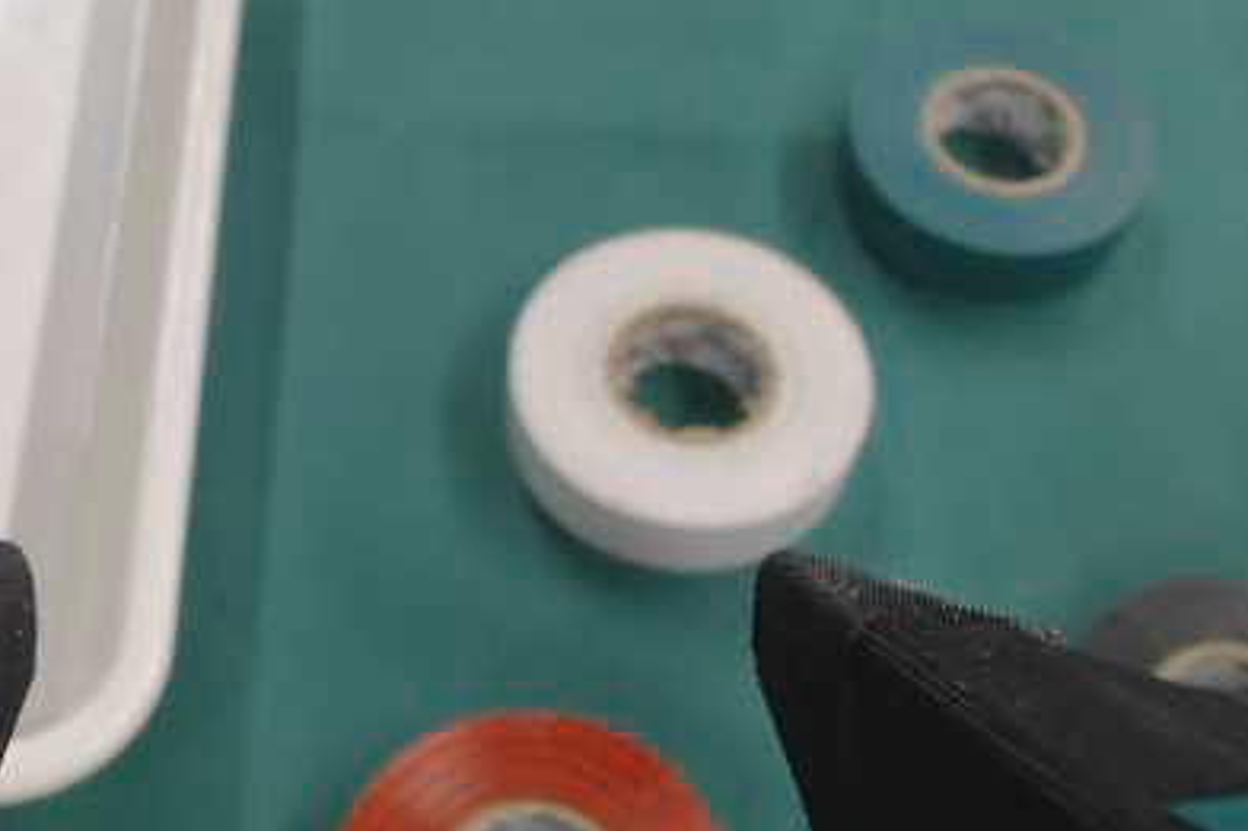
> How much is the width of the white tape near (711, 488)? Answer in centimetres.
It's about 7.6 centimetres across.
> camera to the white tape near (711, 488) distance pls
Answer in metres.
0.411 metres or so.
